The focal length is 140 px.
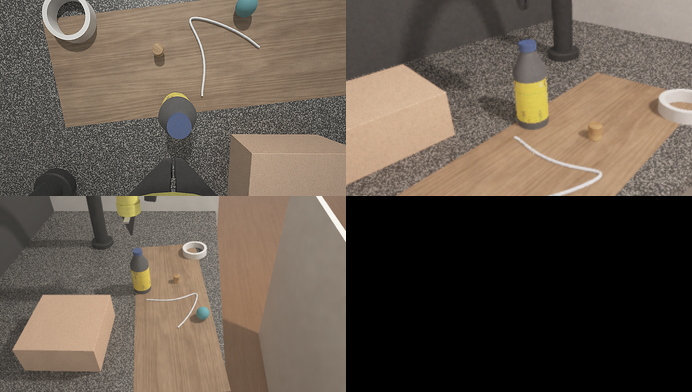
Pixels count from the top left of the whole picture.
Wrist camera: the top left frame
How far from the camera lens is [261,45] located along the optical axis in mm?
309

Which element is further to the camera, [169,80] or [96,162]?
[96,162]

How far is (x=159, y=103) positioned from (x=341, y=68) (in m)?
0.422

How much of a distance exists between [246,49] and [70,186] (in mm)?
515

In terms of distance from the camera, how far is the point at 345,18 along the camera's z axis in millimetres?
303

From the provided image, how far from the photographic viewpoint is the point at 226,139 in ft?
1.105

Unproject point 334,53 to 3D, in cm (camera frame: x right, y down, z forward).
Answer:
(36.2, -9.9, 31.2)

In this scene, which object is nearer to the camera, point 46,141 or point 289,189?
point 289,189

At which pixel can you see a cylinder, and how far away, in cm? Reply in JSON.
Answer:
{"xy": [157, 50], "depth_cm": 28.4}

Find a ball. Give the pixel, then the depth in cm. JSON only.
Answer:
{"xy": [246, 7], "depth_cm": 26.7}

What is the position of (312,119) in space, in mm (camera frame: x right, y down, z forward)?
(331, 50, 331)

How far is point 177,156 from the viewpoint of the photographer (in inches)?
13.45

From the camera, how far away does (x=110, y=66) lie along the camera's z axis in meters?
0.313

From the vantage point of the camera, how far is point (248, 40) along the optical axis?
30.5 centimetres

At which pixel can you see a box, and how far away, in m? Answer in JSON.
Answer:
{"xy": [286, 166], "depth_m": 0.249}

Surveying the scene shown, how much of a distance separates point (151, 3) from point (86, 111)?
27.9 cm

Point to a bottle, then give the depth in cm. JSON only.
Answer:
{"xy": [177, 120], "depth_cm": 16.7}

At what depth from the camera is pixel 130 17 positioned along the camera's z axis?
300 millimetres

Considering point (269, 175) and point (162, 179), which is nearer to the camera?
point (162, 179)

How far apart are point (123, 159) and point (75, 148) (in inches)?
4.64

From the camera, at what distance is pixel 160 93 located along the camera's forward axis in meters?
0.321
